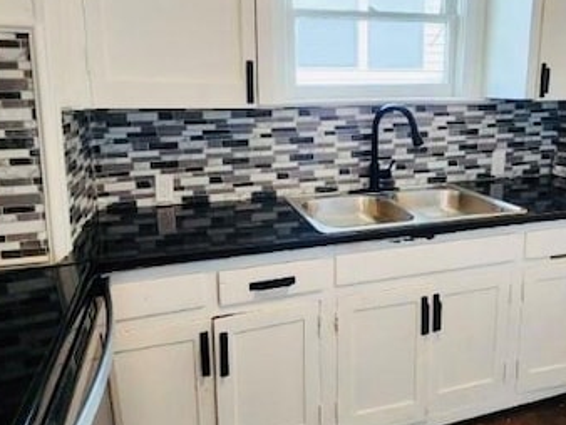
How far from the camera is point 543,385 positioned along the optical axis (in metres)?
2.02

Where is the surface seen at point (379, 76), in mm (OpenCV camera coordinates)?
(461, -651, 2159)

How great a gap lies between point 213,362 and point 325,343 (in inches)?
15.0

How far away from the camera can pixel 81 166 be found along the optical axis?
169cm

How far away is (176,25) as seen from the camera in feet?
5.09

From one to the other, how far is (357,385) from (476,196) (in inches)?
38.1

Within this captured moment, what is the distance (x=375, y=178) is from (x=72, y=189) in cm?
121

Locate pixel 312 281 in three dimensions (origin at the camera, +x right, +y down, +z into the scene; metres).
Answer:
(0.11, 0.22, 1.62)

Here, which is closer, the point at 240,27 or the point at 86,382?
the point at 86,382

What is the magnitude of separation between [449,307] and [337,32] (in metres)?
1.26

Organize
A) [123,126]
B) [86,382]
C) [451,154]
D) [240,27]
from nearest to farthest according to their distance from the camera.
[86,382] < [240,27] < [123,126] < [451,154]

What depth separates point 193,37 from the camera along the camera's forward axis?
1.57 meters

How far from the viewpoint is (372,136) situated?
6.80ft

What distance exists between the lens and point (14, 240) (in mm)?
1384

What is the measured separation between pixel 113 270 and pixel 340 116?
3.81ft

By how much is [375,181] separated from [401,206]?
159 millimetres

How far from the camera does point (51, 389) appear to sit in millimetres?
904

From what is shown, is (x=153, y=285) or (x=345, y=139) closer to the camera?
(x=153, y=285)

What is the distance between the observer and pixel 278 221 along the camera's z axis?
177 centimetres

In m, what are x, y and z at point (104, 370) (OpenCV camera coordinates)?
(-0.39, 0.35, 1.16)

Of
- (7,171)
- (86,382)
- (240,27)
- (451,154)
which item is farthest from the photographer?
(451,154)

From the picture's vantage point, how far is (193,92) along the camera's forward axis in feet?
5.29

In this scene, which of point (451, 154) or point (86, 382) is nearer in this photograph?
point (86, 382)
